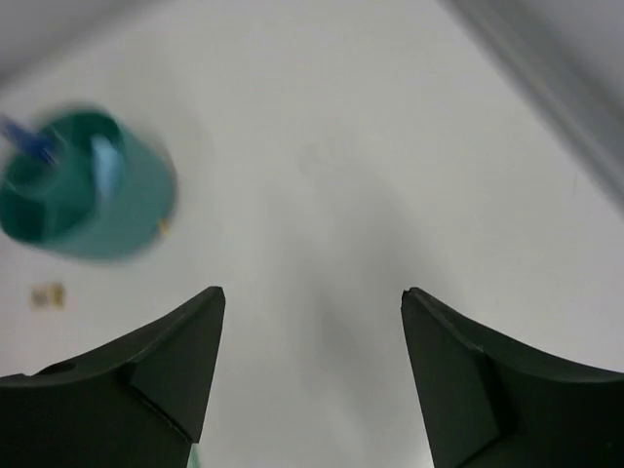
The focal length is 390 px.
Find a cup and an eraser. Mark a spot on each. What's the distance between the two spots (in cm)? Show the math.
Cup: pixel (107, 214), depth: about 34.9 cm
Eraser: pixel (44, 292), depth: about 43.7 cm
Offset in the image plane: about 14.9 cm
Depth offset = 43.7 - 34.9 = 8.8 cm
Straight-line distance = sqrt(offset in the image plane^2 + depth offset^2) = sqrt(14.9^2 + 8.8^2) = 17.3 cm
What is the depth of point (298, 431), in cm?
33.3
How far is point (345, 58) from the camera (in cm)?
44.5
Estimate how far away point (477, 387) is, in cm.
8.1
